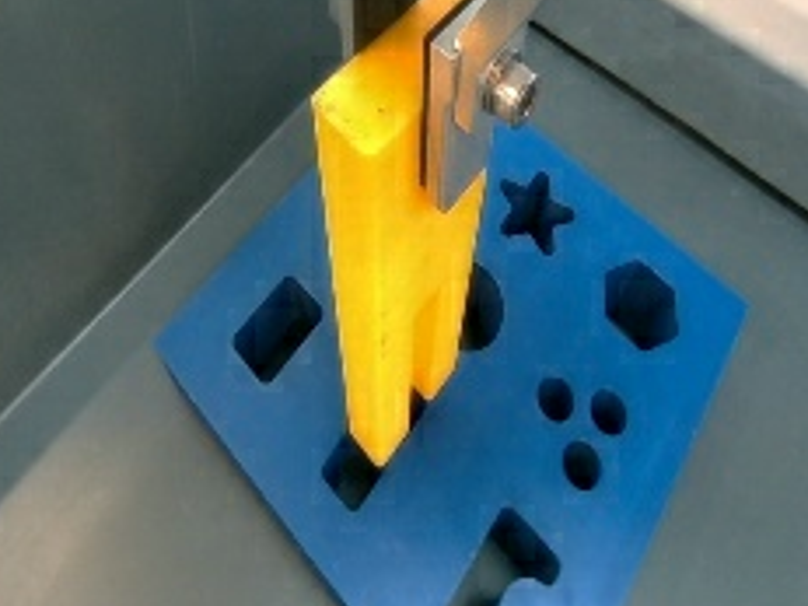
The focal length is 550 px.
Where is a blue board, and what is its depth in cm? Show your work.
Pixel: (498, 551)
Edge pixels: (320, 569), (637, 218)
Size in pixels = √((637 − 320)² + (569 − 218)²) = 473 px
Physical size ≈ 22.7 cm
Distance from the camera = focal length × physical size / size in pixels = 550 × 22.7 / 473 = 26.4 cm
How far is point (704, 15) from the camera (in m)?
0.067
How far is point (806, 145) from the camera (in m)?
0.375
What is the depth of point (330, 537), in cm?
24.2
